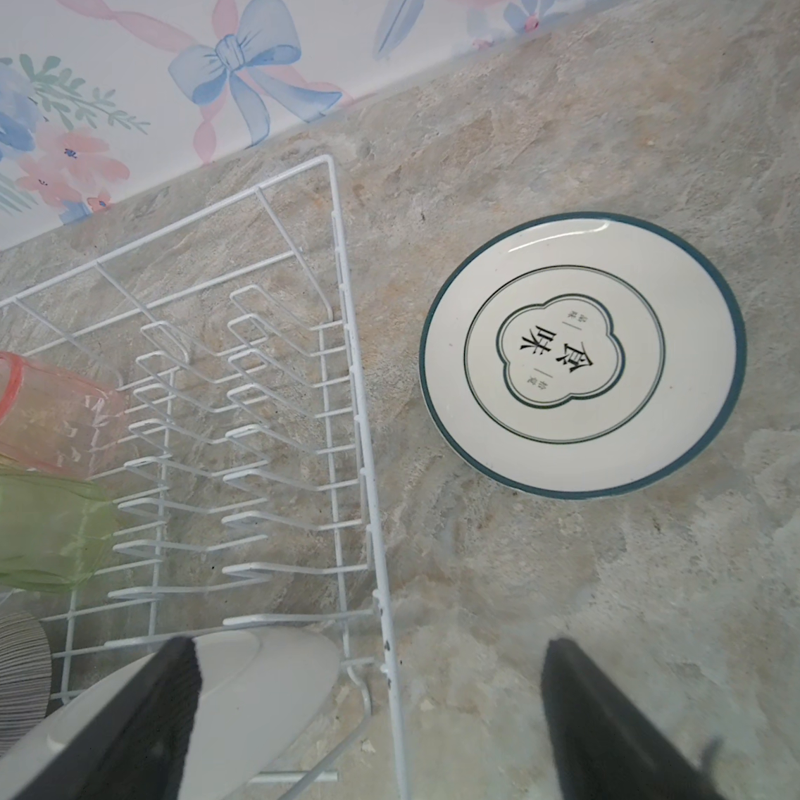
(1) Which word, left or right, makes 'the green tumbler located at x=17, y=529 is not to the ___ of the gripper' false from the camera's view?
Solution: Left
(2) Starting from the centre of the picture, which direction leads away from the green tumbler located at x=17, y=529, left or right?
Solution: Right
